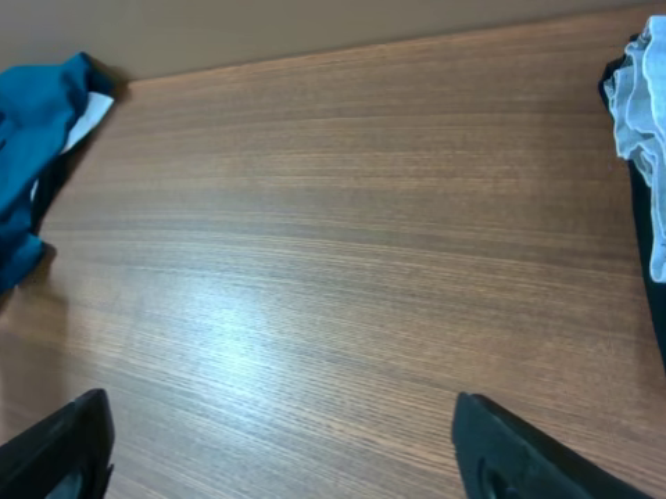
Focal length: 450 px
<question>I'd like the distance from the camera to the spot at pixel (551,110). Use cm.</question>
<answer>37.2 cm</answer>
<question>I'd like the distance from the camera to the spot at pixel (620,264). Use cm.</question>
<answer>30.6 cm</answer>
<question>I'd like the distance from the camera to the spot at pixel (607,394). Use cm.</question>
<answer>27.7 cm</answer>
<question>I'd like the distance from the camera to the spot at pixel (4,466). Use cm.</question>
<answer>5.7 cm</answer>
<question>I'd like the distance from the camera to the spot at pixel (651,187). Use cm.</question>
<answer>26.2 cm</answer>
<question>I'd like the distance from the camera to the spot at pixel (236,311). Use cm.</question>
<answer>39.1 cm</answer>
